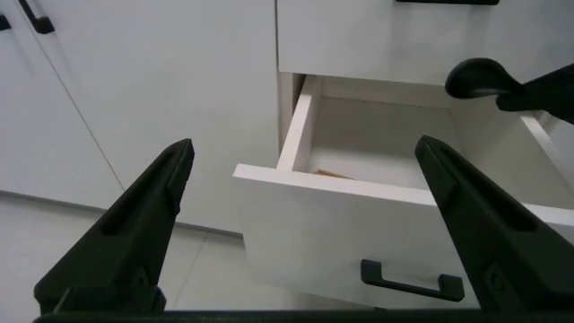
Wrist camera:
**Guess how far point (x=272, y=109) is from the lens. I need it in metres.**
about 0.453 m

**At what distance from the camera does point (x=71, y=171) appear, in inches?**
about 26.5 in

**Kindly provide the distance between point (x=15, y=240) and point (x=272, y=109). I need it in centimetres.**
about 89.3 cm

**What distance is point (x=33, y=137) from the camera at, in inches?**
about 24.5 in

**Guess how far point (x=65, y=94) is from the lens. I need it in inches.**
about 20.5 in

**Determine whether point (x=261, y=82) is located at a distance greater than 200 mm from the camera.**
yes

